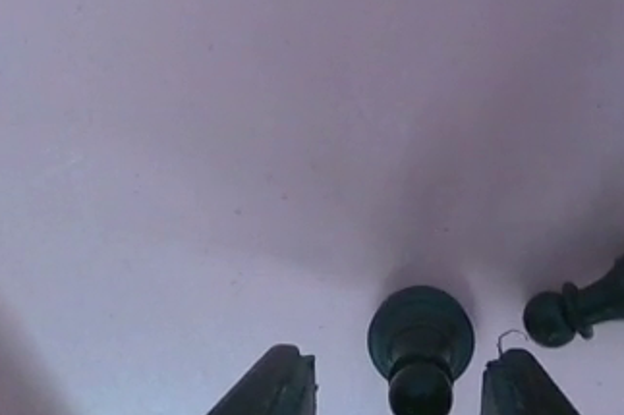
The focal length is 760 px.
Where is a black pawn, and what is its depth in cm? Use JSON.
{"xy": [420, 340], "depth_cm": 11.0}
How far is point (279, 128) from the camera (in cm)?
11.3
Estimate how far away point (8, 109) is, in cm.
11.4
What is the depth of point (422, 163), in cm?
11.3
